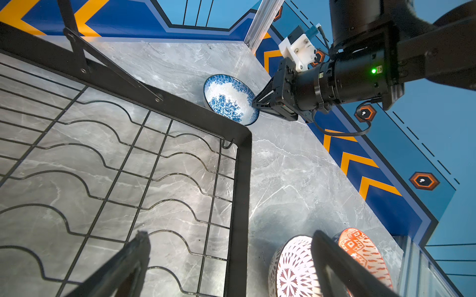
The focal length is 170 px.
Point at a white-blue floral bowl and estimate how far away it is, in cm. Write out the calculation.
Position in the image: (227, 99)
Edges: (203, 84), (259, 111)
Size in the image = sqrt((259 - 203)**2 + (111 - 84)**2) = 62 px
Real size ~ 12.4 cm
Depth = focal length * real size / size in the image = 170 * 12.4 / 62 = 34.0 cm
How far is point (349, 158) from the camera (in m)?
0.507
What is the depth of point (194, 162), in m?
0.279
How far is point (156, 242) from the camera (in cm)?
21.2
